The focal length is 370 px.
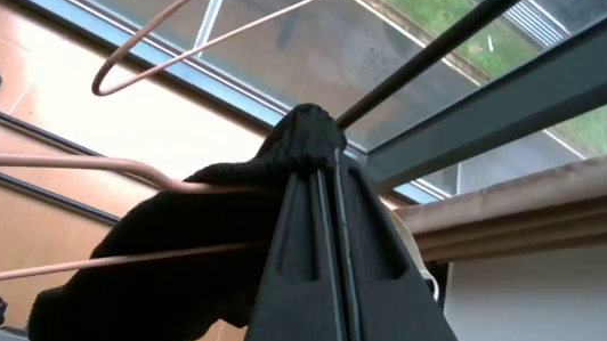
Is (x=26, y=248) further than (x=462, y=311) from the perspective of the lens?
No

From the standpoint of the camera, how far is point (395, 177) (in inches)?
52.91

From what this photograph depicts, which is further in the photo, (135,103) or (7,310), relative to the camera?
(135,103)

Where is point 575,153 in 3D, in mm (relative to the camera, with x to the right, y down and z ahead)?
(813, -51, 1103)

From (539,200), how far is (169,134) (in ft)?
3.78

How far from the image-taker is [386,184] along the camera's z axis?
4.583 feet

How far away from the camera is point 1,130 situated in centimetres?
103.8

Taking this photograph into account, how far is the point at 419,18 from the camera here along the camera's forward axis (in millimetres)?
1072

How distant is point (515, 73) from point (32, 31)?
146.3cm

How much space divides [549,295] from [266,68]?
1.22 meters

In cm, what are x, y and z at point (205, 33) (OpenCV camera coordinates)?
(-35.5, -49.8, 134.1)

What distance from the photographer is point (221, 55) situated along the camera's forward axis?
1400 mm

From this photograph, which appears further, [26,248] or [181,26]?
[181,26]

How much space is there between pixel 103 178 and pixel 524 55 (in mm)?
1268

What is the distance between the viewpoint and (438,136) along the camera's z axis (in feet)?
3.96

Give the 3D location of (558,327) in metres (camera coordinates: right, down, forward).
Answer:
(0.749, 0.463, 1.069)

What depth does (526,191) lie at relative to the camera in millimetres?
1029

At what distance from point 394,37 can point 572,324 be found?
987 mm

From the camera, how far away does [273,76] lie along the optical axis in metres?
1.44

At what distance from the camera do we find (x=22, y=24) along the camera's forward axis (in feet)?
3.75

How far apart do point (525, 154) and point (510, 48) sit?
36.6 centimetres
